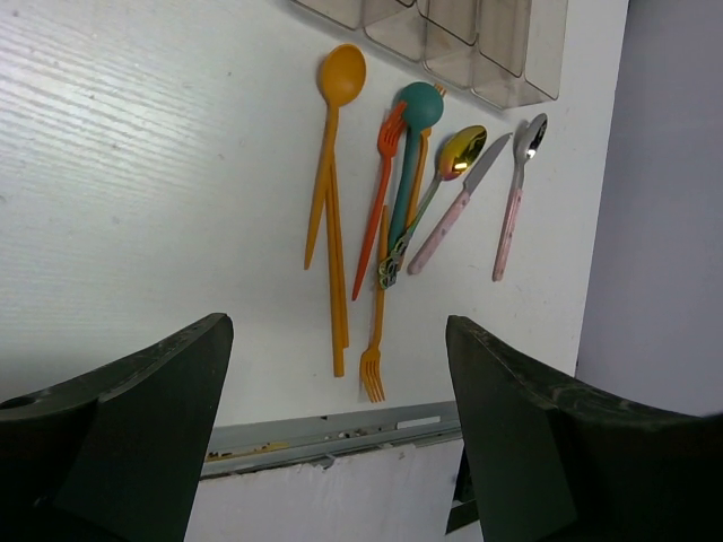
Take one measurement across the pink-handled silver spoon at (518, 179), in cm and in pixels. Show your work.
Real size ≈ 17.5 cm
Edge pixels: (496, 255), (537, 116)
Size in the image = sqrt((537 - 496)^2 + (255 - 116)^2) = 145 px
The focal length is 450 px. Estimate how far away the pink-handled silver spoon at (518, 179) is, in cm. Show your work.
Depth = focal length * real size / size in the image = 450 * 17.5 / 145 = 54.3 cm
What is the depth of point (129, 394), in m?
0.085
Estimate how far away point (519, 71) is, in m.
0.418
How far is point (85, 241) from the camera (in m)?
0.251
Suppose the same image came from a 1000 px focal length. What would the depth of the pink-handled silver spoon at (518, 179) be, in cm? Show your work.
Depth = focal length * real size / size in the image = 1000 * 17.5 / 145 = 120.7 cm
